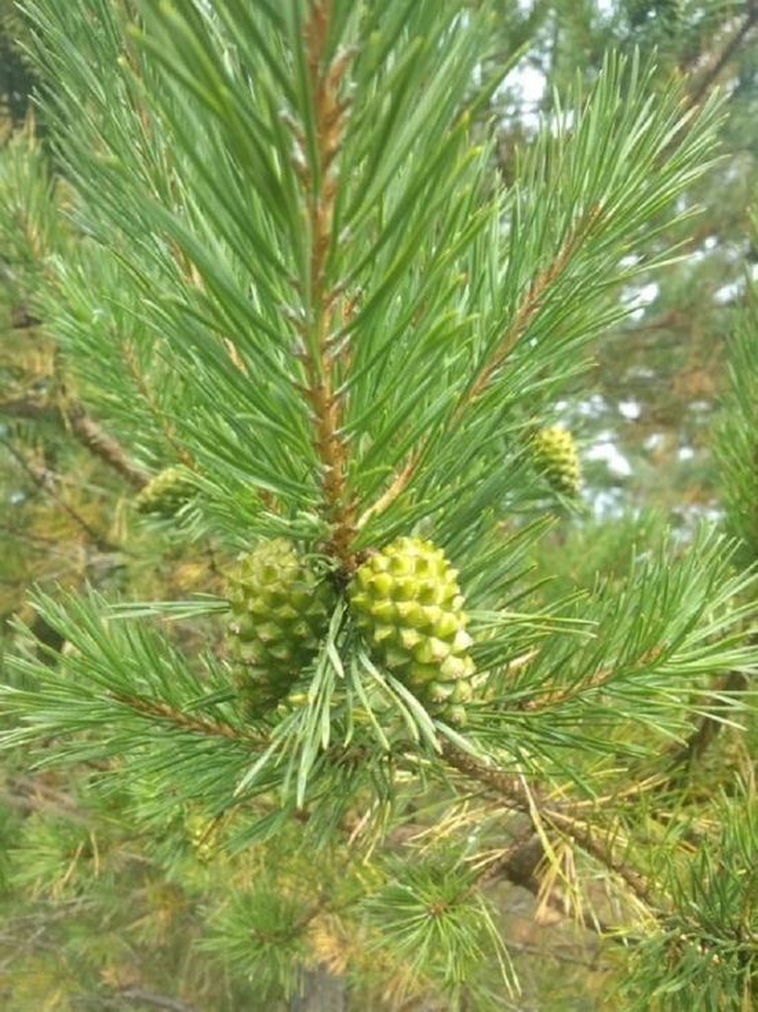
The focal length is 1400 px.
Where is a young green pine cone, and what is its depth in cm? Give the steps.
Position in the image: (416, 623)
Endpoints: (386, 546), (459, 724)
Apparent span = √((459 − 386)² + (724 − 546)²) = 192 px
Physical span ≈ 4.0 cm
Depth = focal length × physical span / apparent span = 1400 × 4.0 / 192 = 29.2 cm
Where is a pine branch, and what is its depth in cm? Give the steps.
Position in the image: (553, 816)
Endpoints: (445, 745), (655, 899)
Apparent span = √((655 − 445)² + (899 − 745)²) = 260 px
Physical span ≈ 7.4 cm
Depth = focal length × physical span / apparent span = 1400 × 7.4 / 260 = 39.8 cm
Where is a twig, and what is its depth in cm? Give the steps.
Position in the image: (495, 357)
Endpoints: (363, 525), (597, 208)
Apparent span = √((597 − 363)² + (525 − 208)²) = 394 px
Physical span ≈ 9.2 cm
Depth = focal length × physical span / apparent span = 1400 × 9.2 / 394 = 32.7 cm
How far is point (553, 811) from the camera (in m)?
0.421
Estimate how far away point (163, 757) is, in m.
0.330
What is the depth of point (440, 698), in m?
0.292
